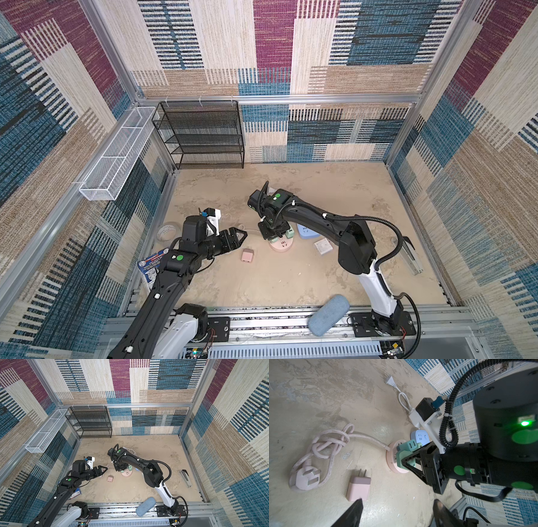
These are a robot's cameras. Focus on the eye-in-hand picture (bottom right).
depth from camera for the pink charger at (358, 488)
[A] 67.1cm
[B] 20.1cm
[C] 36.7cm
[B] 20.1cm
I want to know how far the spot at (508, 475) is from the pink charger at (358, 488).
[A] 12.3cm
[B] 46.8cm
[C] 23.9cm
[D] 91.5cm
[C] 23.9cm
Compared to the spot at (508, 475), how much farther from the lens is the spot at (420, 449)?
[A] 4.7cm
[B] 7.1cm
[B] 7.1cm
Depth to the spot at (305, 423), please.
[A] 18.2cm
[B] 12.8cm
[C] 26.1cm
[A] 18.2cm
